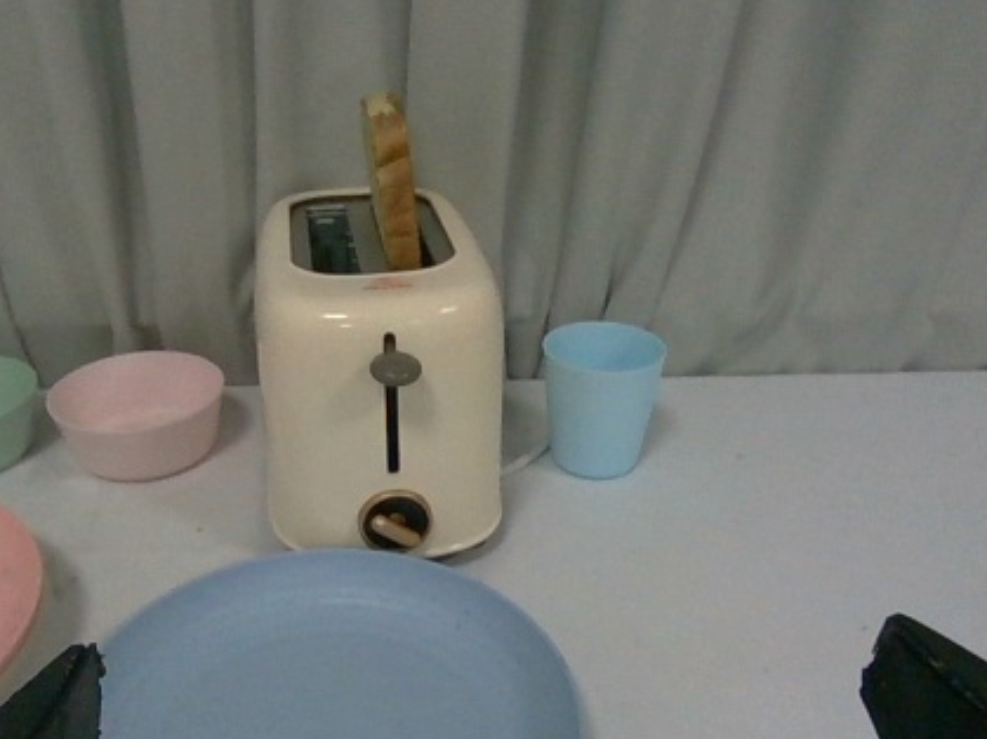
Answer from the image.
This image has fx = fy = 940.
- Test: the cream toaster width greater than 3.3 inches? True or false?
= true
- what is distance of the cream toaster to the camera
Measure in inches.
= 17.6
